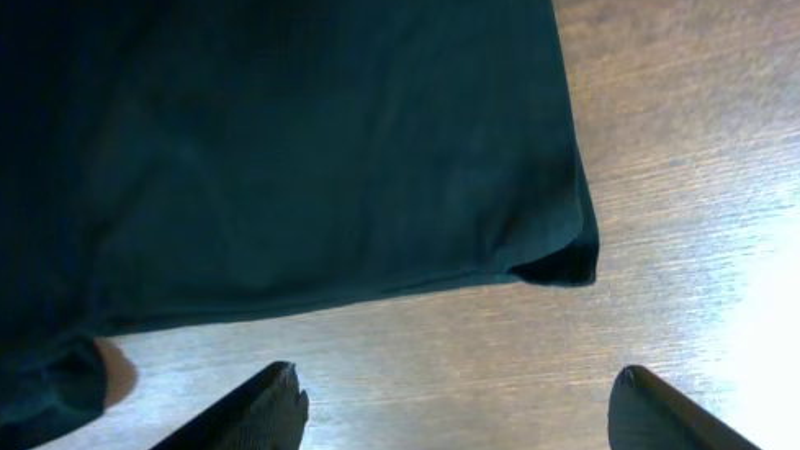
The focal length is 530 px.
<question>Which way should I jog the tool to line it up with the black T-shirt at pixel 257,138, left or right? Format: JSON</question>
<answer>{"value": "left"}</answer>
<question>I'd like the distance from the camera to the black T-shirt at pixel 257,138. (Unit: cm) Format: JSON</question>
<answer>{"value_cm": 29.7}</answer>
